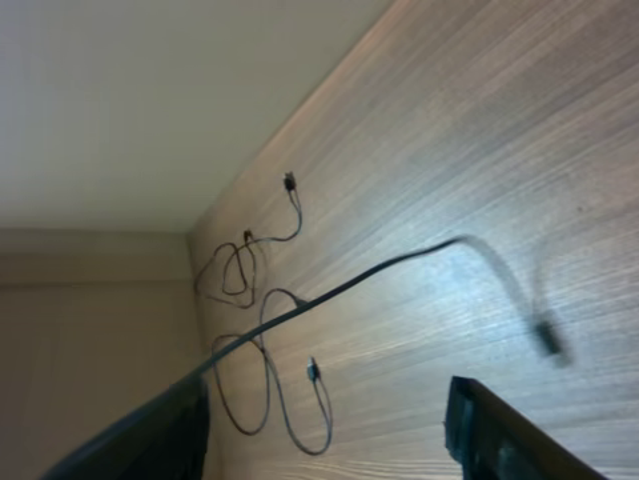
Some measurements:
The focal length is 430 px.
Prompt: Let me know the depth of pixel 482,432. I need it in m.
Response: About 0.076 m.

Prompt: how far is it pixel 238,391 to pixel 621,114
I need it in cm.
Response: About 72.5 cm.

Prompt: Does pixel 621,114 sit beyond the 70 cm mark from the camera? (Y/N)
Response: N.

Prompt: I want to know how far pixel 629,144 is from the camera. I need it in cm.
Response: About 31.4 cm.

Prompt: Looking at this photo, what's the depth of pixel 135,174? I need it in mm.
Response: About 729 mm.

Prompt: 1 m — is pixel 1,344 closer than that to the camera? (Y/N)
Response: Y.

